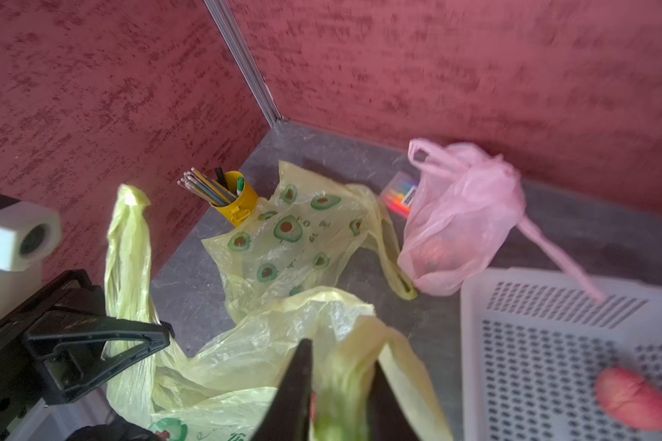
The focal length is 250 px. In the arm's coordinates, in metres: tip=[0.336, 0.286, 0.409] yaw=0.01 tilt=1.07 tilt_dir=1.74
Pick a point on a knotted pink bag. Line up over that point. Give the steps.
Knotted pink bag: at (461, 223)
Going straight down, the gripper lands at: (330, 354)
Gap right in the picture: about 0.127 m
Gap up in the picture: about 0.185 m
Picture right, in the arm's axes = (cos(yaw), sin(yaw)) = (cos(0.01), sin(0.01)) = (1.000, 0.010)
Picture up, in the arm's axes = (-sin(yaw), cos(yaw)) = (-0.010, 1.000)
Move = gap right * picture right + gap up * picture up = 0.127 * (1.000, 0.010) + 0.185 * (-0.010, 1.000) = (0.125, 0.186) m
Target = tip + move = (0.336, 0.286) + (0.125, 0.186) = (0.461, 0.472) m
Distance to move = sqrt(0.125^2 + 0.186^2) = 0.224 m
Already lined up (within 0.02 m)? 0.224 >= 0.02, so no
